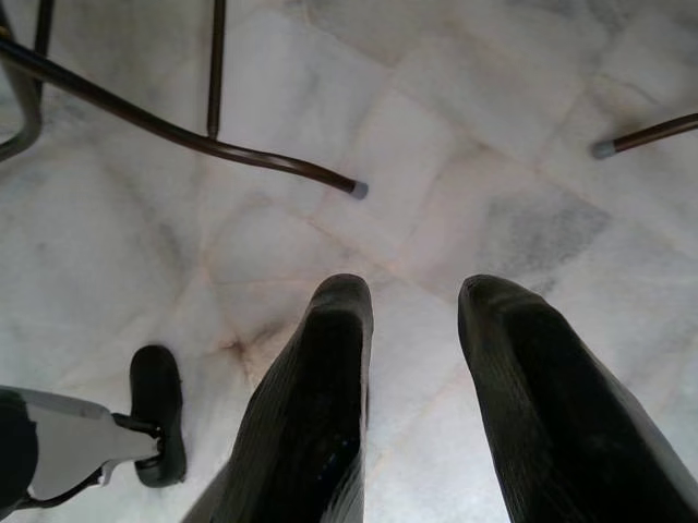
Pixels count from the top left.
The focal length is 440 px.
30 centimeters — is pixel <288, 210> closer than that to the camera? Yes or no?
no
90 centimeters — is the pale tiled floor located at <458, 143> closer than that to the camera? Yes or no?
yes
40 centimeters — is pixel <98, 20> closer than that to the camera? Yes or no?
no
